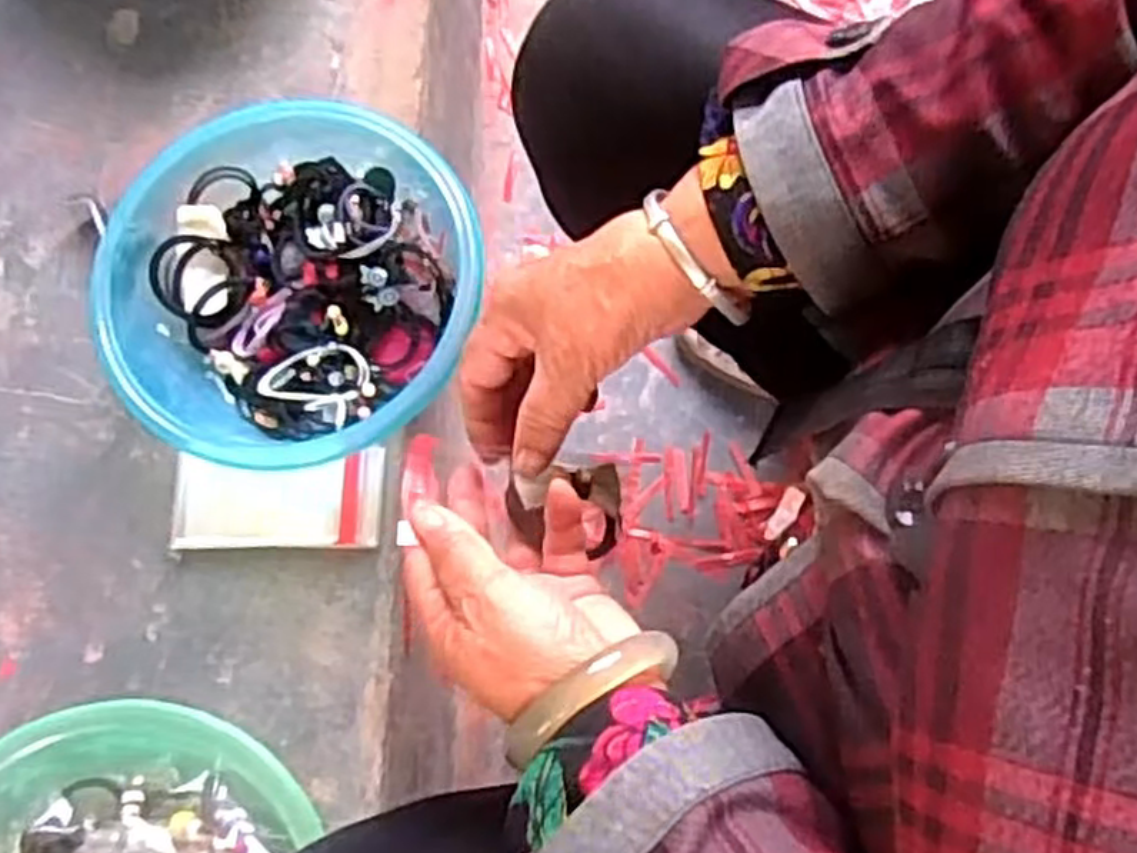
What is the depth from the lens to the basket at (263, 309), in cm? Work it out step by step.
Opposite edges: (89, 282), (485, 280)
True size parallel to the image plane ≈ 24.7 cm
Size in pixels = √((485 - 89)² + (282 - 280)²) = 396 px
Focal length ≈ 1010 px
Depth = focal length × true size / size in pixels = 1010 × 24.7 / 396 = 63.0 cm
